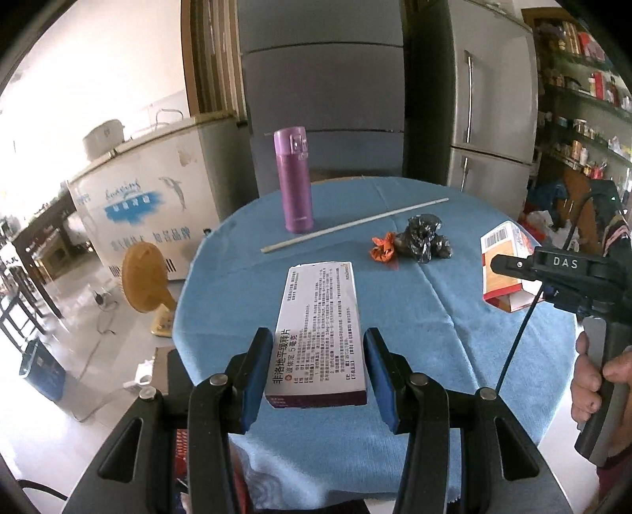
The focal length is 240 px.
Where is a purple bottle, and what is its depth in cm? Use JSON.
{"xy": [290, 141], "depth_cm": 39.2}
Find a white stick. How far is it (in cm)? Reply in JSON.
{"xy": [391, 213], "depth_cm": 56.6}
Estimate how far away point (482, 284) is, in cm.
36.0
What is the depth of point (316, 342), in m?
0.11
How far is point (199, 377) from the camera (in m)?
0.27
